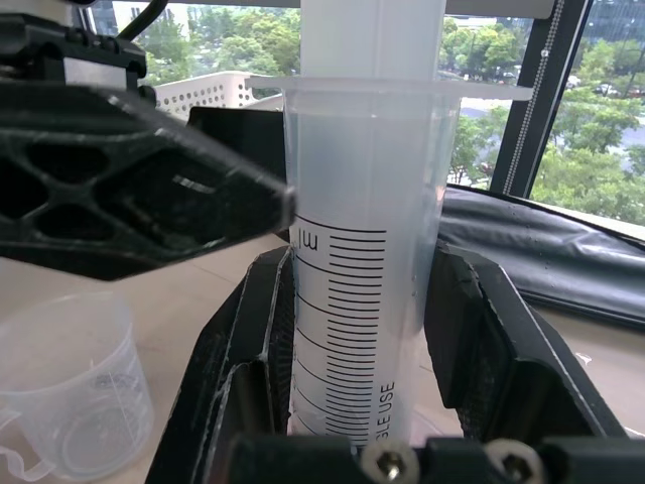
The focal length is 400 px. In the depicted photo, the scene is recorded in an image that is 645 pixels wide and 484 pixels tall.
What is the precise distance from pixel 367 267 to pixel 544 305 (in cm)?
31.8

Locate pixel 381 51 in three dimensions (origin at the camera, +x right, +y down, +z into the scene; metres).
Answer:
(0.012, -0.036, 0.073)

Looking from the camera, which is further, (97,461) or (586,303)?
(586,303)

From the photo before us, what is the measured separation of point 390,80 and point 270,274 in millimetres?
45

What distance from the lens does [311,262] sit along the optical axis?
0.087m

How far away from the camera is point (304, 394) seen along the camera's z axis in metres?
0.103

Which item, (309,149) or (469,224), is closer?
(309,149)

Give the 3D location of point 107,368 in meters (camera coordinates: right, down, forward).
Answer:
(-0.113, 0.068, 0.214)

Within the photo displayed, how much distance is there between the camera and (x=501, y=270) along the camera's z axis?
0.078 m

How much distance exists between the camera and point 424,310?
3.68 inches

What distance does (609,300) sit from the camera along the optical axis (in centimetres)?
32.3

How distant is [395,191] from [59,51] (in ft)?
0.353

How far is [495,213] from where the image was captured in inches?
16.65

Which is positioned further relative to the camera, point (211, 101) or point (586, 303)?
point (211, 101)

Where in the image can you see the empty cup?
[72,388]

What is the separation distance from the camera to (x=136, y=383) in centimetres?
23.1

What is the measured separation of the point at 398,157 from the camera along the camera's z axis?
0.076 m

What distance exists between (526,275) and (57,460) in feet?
1.235

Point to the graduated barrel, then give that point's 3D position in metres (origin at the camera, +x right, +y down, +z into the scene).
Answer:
[364, 292], at (0.011, 0.010, 0.085)
